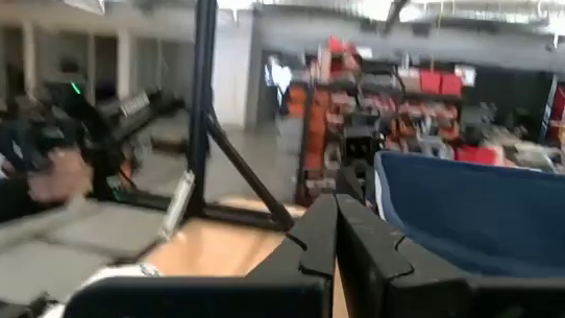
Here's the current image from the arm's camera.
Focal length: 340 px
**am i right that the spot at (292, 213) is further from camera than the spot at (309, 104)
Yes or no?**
No

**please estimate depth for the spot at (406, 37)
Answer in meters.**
3.93

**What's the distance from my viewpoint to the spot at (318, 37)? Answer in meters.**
4.29

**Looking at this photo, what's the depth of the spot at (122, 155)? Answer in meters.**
0.85

